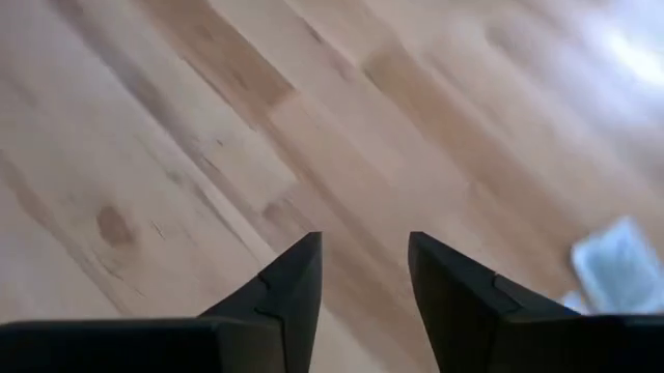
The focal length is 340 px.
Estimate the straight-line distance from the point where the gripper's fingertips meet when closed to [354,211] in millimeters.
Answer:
113

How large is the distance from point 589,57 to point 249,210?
27.6 cm

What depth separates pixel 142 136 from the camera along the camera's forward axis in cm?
23.0

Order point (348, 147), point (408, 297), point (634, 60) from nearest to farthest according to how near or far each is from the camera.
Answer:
point (408, 297) → point (348, 147) → point (634, 60)

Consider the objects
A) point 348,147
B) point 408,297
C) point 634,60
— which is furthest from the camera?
point 634,60

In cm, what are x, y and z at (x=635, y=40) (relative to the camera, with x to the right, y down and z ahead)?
(23.0, -11.3, 25.7)

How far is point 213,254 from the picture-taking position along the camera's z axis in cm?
21.4

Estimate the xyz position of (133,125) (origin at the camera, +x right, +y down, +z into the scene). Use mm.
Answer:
(-141, -42, 231)

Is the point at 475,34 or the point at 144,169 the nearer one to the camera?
the point at 144,169

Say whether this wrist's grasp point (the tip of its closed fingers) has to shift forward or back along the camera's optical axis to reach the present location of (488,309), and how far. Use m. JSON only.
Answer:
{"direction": "back", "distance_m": 0.049}

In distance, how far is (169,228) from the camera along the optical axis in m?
0.217

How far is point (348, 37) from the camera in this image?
251 millimetres

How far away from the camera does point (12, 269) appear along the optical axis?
208 millimetres

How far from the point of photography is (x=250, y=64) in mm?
244

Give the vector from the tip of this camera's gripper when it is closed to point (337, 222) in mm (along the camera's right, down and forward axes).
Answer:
(-10, 4, 112)

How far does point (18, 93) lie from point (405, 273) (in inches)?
11.55

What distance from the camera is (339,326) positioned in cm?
20.7

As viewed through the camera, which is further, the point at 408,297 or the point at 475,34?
the point at 475,34

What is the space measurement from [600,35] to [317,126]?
0.230 meters

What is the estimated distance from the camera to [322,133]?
0.767ft

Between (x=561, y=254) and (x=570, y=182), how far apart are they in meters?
0.050

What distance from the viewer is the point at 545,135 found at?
238mm

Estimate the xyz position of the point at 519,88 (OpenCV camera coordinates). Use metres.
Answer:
(0.133, -0.073, 0.246)

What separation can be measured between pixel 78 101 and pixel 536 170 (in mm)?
324

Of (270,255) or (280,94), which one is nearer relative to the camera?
(270,255)

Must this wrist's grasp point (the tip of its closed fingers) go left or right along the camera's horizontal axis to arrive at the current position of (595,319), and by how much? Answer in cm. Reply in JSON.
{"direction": "right", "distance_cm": 1.9}

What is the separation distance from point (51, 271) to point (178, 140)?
4.44 inches
